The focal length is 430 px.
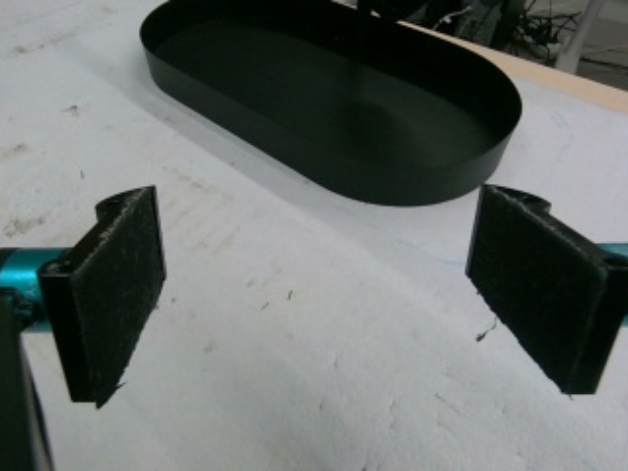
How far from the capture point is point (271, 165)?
0.266 meters

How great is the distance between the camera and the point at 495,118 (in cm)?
29.4

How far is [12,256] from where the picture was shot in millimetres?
77

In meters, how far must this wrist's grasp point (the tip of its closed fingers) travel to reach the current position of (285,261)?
0.106

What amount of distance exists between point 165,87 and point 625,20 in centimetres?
235.5

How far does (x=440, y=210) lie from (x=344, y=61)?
171 mm

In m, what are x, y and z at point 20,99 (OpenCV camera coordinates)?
(-0.224, -0.104, 0.308)

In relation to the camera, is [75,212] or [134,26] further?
[134,26]

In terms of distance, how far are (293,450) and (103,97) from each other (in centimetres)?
28.4

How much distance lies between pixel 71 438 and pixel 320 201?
0.542ft

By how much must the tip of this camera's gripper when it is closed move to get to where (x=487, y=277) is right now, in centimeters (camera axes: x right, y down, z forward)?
(4.2, 0.4, -0.6)

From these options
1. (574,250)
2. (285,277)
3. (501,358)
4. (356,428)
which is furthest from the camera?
(285,277)

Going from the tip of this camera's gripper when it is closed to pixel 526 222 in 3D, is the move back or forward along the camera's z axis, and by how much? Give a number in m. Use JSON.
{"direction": "back", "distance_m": 0.020}

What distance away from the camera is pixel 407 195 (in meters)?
0.240

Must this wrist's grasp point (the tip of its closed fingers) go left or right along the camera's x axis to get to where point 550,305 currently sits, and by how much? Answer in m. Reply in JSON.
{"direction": "right", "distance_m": 0.046}

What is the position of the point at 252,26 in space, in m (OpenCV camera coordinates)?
(-0.057, -0.192, 0.387)

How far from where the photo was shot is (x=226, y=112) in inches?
10.90

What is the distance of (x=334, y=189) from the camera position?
0.822ft

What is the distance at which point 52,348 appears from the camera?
0.181 m

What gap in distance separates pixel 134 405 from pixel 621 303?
166mm

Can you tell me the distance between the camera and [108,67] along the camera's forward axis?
13.40 inches

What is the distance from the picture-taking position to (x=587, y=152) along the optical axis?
0.941 ft

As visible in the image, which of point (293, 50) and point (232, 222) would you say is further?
point (293, 50)

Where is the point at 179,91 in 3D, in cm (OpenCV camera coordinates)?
(-9.7, -10.4, 30.0)

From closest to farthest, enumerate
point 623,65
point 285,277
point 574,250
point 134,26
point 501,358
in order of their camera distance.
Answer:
point 574,250
point 501,358
point 285,277
point 134,26
point 623,65

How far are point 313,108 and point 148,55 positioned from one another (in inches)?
4.99

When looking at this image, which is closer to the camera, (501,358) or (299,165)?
(501,358)
